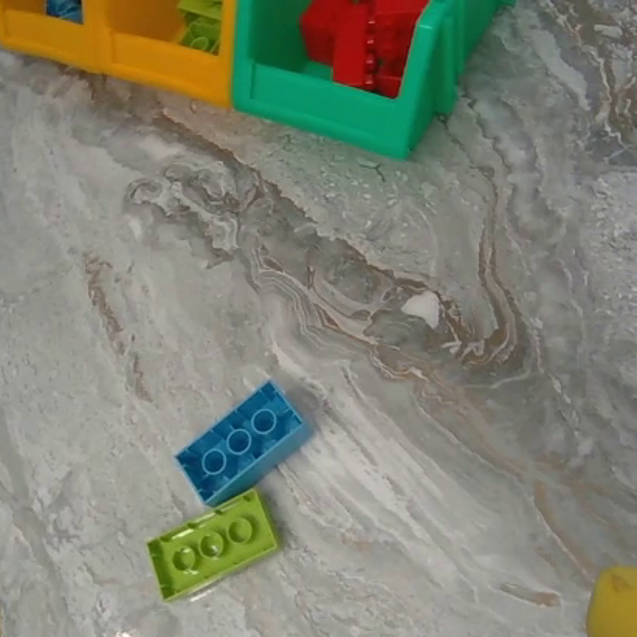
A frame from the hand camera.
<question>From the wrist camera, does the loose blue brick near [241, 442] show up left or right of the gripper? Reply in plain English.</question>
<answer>Left, as far as I can tell.</answer>
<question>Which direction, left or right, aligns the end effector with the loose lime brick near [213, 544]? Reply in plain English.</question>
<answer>Left for the loose lime brick near [213, 544].</answer>
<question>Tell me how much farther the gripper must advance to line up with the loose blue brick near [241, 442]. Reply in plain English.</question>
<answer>About 19.6 cm along the axis.</answer>
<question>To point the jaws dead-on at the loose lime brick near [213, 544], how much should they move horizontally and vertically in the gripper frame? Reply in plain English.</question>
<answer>It's 3.7 cm left and 13.5 cm down in the gripper's frame.</answer>
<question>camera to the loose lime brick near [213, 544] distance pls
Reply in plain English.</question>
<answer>Depth: 30.3 cm.</answer>
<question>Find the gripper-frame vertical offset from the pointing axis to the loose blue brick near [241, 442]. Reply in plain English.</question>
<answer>The up/down offset of the loose blue brick near [241, 442] from the tool axis, in the gripper's frame, is 9.2 cm down.</answer>
